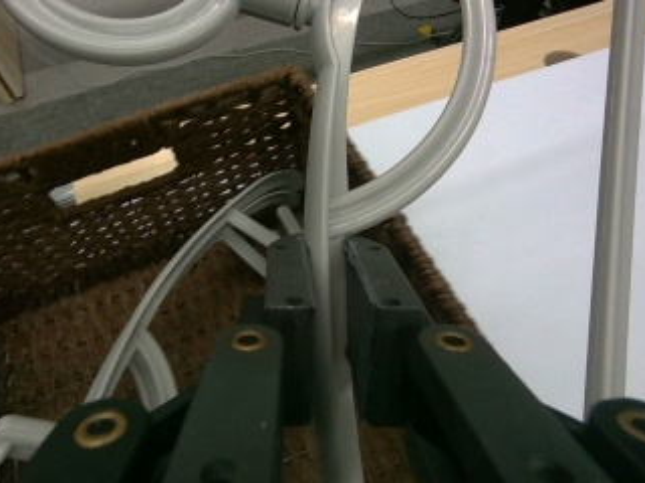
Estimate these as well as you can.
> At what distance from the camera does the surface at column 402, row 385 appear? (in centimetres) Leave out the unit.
7.7
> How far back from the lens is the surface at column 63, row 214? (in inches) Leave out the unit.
10.6
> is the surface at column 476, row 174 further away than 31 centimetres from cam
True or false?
True.
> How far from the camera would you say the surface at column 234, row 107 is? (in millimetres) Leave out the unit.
274
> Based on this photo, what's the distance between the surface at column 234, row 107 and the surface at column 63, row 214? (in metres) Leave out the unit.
0.130
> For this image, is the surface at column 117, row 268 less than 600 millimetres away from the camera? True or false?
True.
